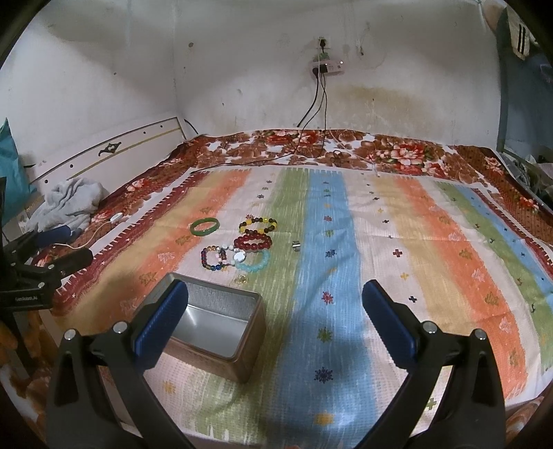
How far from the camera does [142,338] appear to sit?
5.9cm

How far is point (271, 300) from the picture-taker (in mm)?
309

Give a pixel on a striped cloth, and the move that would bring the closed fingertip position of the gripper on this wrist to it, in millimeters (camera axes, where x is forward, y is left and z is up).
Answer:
(431, 242), offset (251, -345, -6)

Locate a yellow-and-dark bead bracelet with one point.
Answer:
[258, 224]

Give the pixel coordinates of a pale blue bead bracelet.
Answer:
(254, 264)

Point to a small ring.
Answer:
[295,245]

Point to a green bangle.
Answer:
[205,226]

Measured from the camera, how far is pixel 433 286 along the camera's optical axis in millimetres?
283

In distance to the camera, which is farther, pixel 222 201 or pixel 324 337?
pixel 222 201

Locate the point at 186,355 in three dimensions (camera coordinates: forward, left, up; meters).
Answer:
(0.192, 0.103, -0.151)

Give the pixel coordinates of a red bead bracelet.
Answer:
(253, 242)

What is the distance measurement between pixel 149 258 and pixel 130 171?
2.469 ft

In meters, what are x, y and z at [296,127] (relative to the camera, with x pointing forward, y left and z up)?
(1.124, -0.113, 0.546)

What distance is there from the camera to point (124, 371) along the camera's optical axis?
4.1cm

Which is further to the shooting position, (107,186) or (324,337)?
(107,186)

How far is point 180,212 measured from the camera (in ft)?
1.852

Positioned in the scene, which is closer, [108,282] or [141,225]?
[108,282]

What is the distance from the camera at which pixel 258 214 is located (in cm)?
52.8

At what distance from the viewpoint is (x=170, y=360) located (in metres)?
0.212

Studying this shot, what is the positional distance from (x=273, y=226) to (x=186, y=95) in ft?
4.086

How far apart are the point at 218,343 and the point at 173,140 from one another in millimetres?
1277

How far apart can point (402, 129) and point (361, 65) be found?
0.418 meters

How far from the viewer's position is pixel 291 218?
0.505 metres
